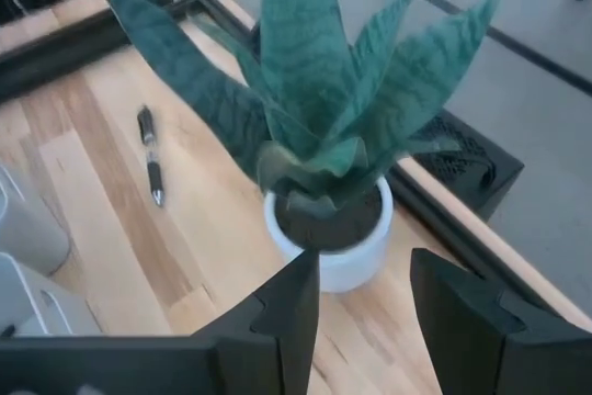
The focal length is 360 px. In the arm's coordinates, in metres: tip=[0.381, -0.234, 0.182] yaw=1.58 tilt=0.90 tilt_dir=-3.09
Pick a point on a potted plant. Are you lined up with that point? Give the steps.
Potted plant: at (314, 127)
Where the gripper would land, going straight down: (354, 355)
Gap right in the image ≈ -0.022 m
Gap up in the image ≈ 0.096 m
Image right, in the arm's axes = (cos(yaw), sin(yaw)) = (cos(1.58), sin(1.58)) = (-0.009, 1.000)
Image up, in the arm's axes = (-sin(yaw), cos(yaw)) = (-1.000, -0.009)
Move = gap right × image right + gap up × image up = -0.022 × (-0.009, 1.000) + 0.096 × (-1.000, -0.009) = (-0.096, -0.023) m
New position = tip + move = (0.381, -0.234) + (-0.096, -0.023) = (0.285, -0.257) m
Distance to move = √((-0.096)² + (-0.023)²) = 0.099 m
Lined up (within 0.02 m)? 0.099 ≥ 0.02, so no
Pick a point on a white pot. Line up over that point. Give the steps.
White pot: at (350, 267)
Where the gripper would land, going straight down: (354, 355)
Gap right in the image ≈ -0.004 m
Gap up in the image ≈ 0.053 m
Image right, in the arm's axes = (cos(yaw), sin(yaw)) = (cos(1.58), sin(1.58)) = (-0.009, 1.000)
Image up, in the arm's axes = (-sin(yaw), cos(yaw)) = (-1.000, -0.009)
Move = gap right × image right + gap up × image up = -0.004 × (-0.009, 1.000) + 0.053 × (-1.000, -0.009) = (-0.053, -0.004) m
New position = tip + move = (0.381, -0.234) + (-0.053, -0.004) = (0.328, -0.238) m
Distance to move = √((-0.053)² + (-0.004)²) = 0.053 m
Lined up before the move (within 0.02 m)? 0.053 ≥ 0.02, so no
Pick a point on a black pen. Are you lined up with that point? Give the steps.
Black pen: at (146, 122)
Where the gripper would land, going straight down: (354, 355)
Gap right in the image ≈ -0.237 m
Gap up in the image ≈ 0.250 m
Image right, in the arm's axes = (cos(yaw), sin(yaw)) = (cos(1.58), sin(1.58)) = (-0.009, 1.000)
Image up, in the arm's axes = (-sin(yaw), cos(yaw)) = (-1.000, -0.009)
Move = gap right × image right + gap up × image up = -0.237 × (-0.009, 1.000) + 0.250 × (-1.000, -0.009) = (-0.248, -0.239) m
New position = tip + move = (0.381, -0.234) + (-0.248, -0.239) = (0.133, -0.473) m
Distance to move = √((-0.248)² + (-0.239)²) = 0.344 m
Lined up (within 0.02 m)? 0.344 ≥ 0.02, so no
